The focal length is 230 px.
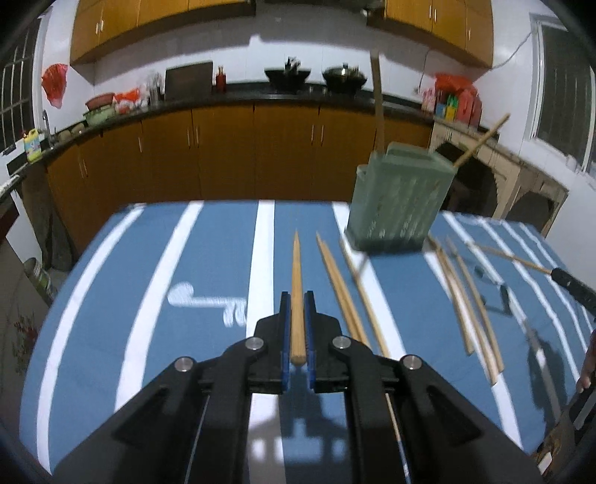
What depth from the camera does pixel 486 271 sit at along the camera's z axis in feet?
0.978

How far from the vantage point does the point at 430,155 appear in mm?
280

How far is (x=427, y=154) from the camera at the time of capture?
280mm

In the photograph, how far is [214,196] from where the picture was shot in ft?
4.861

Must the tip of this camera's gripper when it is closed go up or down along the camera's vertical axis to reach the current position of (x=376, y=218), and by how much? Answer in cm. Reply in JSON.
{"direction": "up", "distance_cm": 6.7}

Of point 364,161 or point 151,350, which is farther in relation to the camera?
point 364,161

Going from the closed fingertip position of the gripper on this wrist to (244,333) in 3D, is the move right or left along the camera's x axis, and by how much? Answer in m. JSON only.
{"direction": "left", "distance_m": 0.052}

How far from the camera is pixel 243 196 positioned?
1.513 meters

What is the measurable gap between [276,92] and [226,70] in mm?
581

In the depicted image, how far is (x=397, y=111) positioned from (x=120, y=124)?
5.955ft

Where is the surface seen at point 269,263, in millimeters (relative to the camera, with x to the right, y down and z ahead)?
(-35, 26, 292)

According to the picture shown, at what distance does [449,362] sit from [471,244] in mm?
282

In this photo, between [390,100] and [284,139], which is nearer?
[284,139]

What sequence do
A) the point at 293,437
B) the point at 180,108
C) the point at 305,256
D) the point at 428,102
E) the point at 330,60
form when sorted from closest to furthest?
1. the point at 293,437
2. the point at 305,256
3. the point at 180,108
4. the point at 330,60
5. the point at 428,102

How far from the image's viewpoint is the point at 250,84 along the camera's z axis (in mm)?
1442

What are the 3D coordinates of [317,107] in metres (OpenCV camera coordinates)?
(0.114, -0.783, 1.158)

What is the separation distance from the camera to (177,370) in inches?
2.37

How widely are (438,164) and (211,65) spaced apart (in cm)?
184.8

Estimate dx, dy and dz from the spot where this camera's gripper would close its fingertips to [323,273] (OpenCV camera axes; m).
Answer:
(0.032, 0.003, 0.153)

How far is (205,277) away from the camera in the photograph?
0.862 feet

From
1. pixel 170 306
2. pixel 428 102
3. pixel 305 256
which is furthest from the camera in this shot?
pixel 428 102

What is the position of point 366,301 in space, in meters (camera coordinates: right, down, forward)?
(0.079, 0.067, 0.248)

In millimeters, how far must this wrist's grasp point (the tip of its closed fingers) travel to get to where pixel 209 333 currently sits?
129

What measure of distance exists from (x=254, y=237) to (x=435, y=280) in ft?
0.889

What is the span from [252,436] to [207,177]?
1488 millimetres

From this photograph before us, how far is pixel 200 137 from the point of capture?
1199 millimetres

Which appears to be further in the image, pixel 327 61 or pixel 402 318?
pixel 327 61
